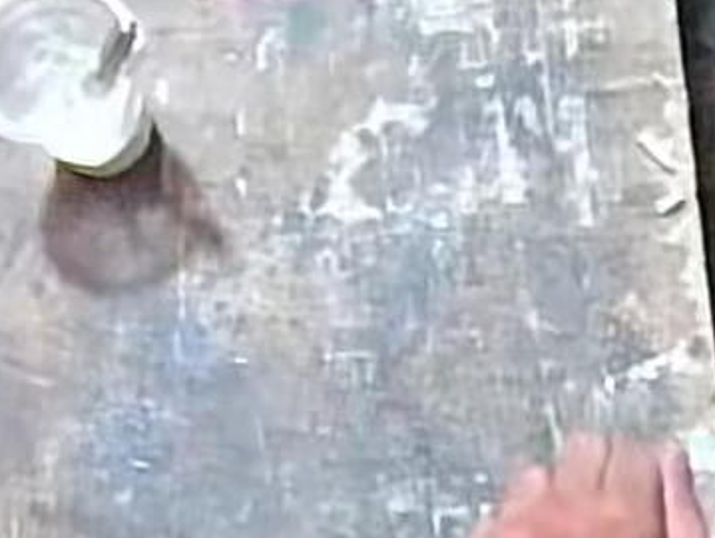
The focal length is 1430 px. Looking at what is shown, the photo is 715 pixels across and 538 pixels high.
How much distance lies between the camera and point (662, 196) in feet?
2.078

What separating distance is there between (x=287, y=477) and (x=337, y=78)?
0.183m

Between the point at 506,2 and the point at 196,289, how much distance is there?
196 mm

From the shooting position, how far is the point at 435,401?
2.047 feet

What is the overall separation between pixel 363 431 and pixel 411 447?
0.072ft

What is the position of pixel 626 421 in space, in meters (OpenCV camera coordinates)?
(0.115, 0.065, 0.615)

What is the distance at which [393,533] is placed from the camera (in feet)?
2.023

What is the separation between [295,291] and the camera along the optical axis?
0.639m

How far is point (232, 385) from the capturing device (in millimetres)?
631

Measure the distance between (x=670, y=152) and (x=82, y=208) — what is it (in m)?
0.268

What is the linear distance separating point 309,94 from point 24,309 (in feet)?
0.530

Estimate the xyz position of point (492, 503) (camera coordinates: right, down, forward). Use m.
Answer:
(0.057, 0.099, 0.611)

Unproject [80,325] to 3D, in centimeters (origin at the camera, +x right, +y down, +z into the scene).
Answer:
(-12.4, 2.5, 64.4)

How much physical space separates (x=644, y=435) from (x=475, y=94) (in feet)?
0.560

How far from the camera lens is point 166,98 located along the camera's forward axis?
2.179 ft

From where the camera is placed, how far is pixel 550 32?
2.154 ft

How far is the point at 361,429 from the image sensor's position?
0.625 meters

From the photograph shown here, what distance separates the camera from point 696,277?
2.054ft
